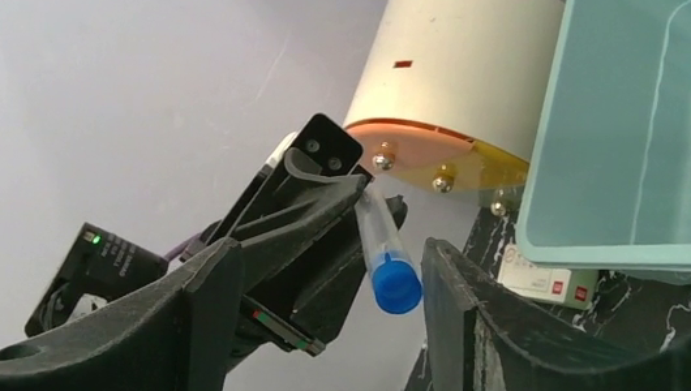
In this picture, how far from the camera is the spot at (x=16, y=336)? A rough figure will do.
72 cm
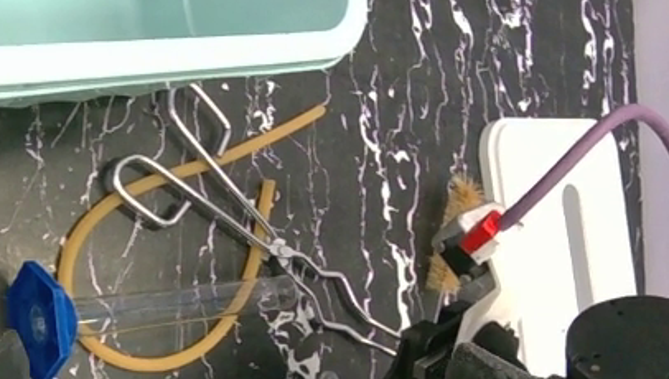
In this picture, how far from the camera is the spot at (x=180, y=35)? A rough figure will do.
38 cm
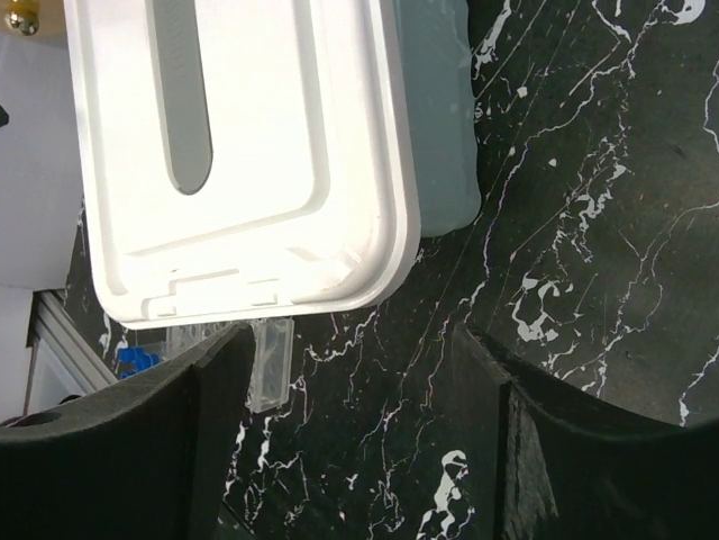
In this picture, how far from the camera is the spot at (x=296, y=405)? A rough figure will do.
42 cm
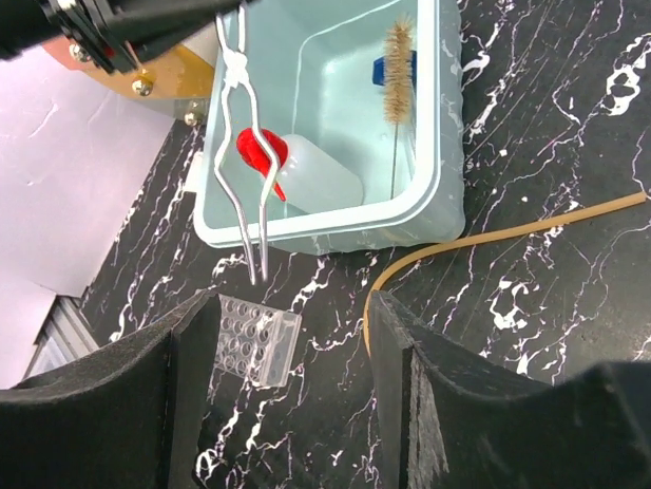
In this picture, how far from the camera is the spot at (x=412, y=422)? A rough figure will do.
8 cm
